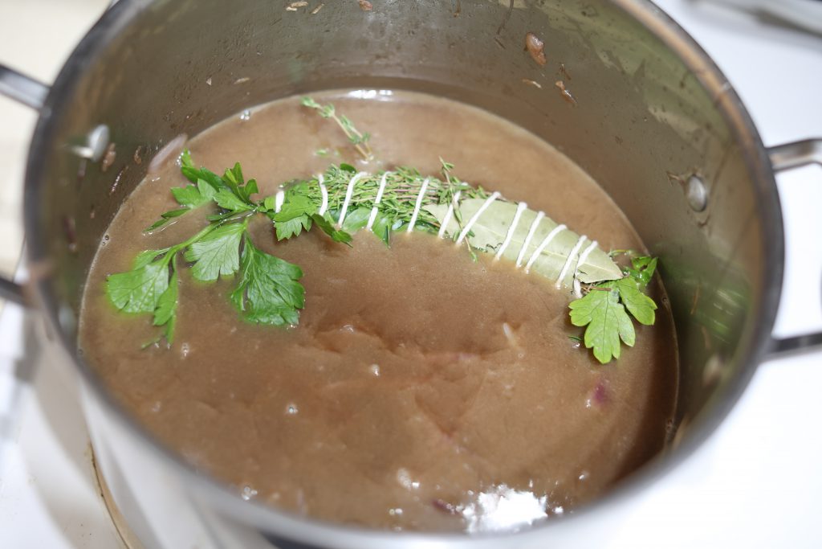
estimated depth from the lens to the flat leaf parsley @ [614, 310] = 46.8cm
